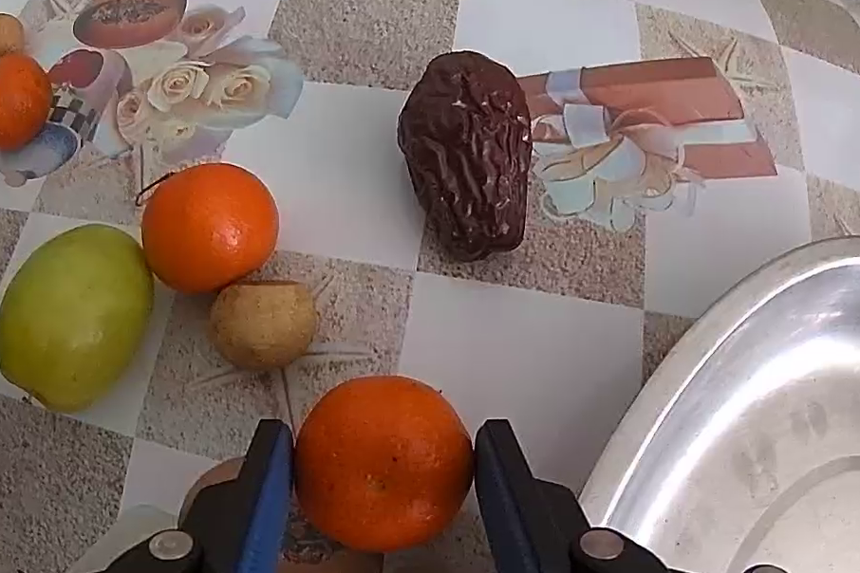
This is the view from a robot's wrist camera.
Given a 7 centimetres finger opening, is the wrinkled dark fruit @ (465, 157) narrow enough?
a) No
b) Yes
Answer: b)
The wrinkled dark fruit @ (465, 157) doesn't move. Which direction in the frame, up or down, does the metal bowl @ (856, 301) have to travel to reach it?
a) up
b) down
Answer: a)
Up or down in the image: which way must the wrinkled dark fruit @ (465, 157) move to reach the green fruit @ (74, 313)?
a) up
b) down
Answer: b)
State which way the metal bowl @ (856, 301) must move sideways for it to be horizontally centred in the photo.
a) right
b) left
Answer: b)
